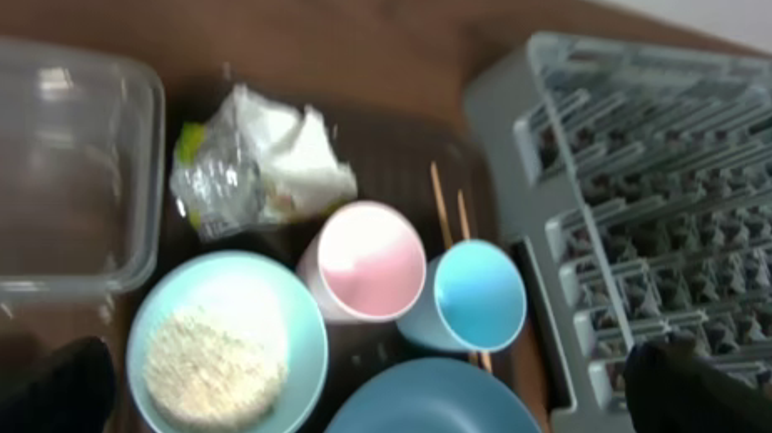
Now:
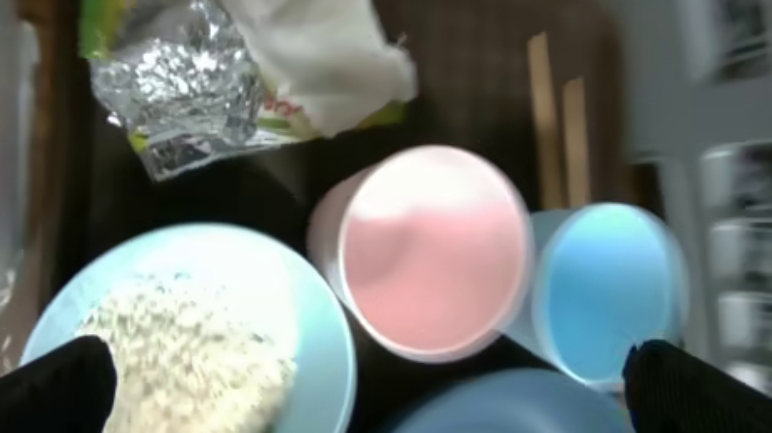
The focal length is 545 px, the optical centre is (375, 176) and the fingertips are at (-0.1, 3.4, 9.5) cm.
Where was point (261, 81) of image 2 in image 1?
[266, 184]
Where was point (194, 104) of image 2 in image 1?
[226, 197]
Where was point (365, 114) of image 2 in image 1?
[326, 202]
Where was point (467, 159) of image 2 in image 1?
[383, 213]
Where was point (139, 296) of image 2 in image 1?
[188, 314]
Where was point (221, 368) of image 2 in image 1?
[240, 361]
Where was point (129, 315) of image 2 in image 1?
[182, 322]
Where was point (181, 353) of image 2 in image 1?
[214, 348]
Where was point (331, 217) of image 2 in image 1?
[310, 258]
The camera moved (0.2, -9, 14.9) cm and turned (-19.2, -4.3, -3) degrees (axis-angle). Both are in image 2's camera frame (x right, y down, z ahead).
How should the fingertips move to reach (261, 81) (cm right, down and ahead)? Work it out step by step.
In image 1: (266, 184)
Lens distortion: small
Corrected for the turn = (266, 184) rotated by (19.2, 4.3, 3) degrees = (308, -9)
Shift in y = -9 - 81 = -90 px
Pixels from centre = -9 - 176 = -185 px
Depth = (focal length * move down - pixels from centre * move ahead) / shift = (545 * (-9) - (-185) * 14.9) / (-90) = (-4905 - (-2756.5)) / (-90) = -2148.5 / (-90) = 23.9 cm
Right of the camera = (x - centre x) * depth / focal length = (261 - 375) * 23.9 / 545 = -5.0 cm
Down from the camera = (y - centre y) * depth / focal length = (81 - 176) * 23.9 / 545 = -4.2 cm
Offset = (right, down, depth) - fingertips = (-5.0, -4.2, 23.9) - (-0.1, 3.4, 9.5) = (-4.9, -7.6, 14.4) cm
Between the fingers? no
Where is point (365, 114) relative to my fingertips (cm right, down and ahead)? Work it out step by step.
In image 1: (326, 202)
Lens distortion: small
Corrected for the turn = (326, 202) rotated by (19.2, 4.3, 3) degrees = (370, 13)
Shift in y = 13 - 114 = -101 px
Pixels from centre = 13 - 176 = -163 px
Depth = (focal length * move down - pixels from centre * move ahead) / shift = (545 * (-9) - (-163) * 14.9) / (-101) = (-4905 - (-2428.7)) / (-101) = -2476.3 / (-101) = 24.5 cm
Right of the camera = (x - centre x) * depth / focal length = (365 - 375) * 24.5 / 545 = -0.4 cm
Down from the camera = (y - centre y) * depth / focal length = (114 - 176) * 24.5 / 545 = -2.8 cm
Offset = (right, down, depth) - fingertips = (-0.4, -2.8, 24.5) - (-0.1, 3.4, 9.5) = (-0.3, -6.2, 15.0) cm
Between the fingers? no
